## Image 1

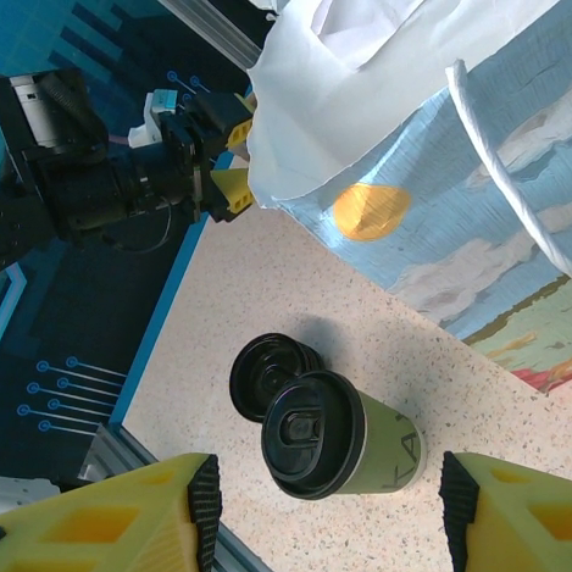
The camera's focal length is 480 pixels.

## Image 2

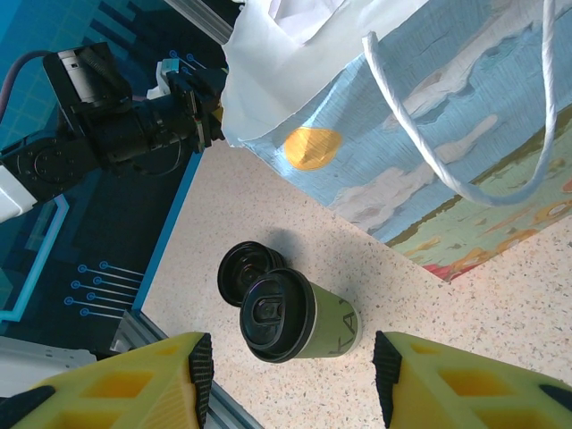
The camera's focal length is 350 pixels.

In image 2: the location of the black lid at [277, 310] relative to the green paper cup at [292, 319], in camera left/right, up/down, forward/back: 1.4 cm left, 0.3 cm up and 1.6 cm forward
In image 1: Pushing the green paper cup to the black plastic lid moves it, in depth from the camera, farther
